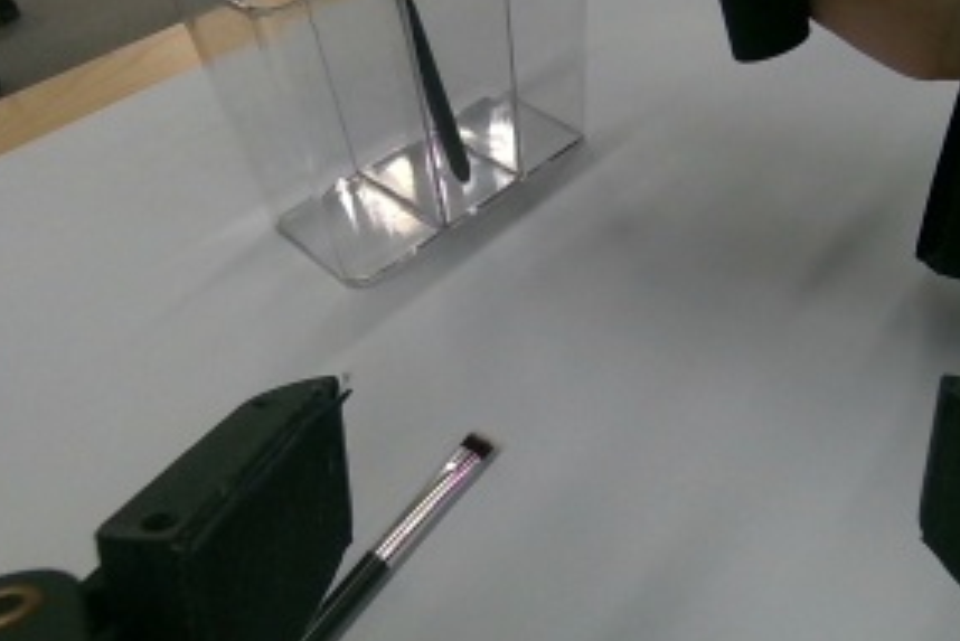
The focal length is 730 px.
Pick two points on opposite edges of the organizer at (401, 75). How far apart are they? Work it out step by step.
Real size ~ 13.7 cm
Edge pixels: (233, 127), (582, 127)
Apparent size = 582 - 233 = 349 px
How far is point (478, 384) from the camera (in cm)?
23.7
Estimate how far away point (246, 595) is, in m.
0.070
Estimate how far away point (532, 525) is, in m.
0.205
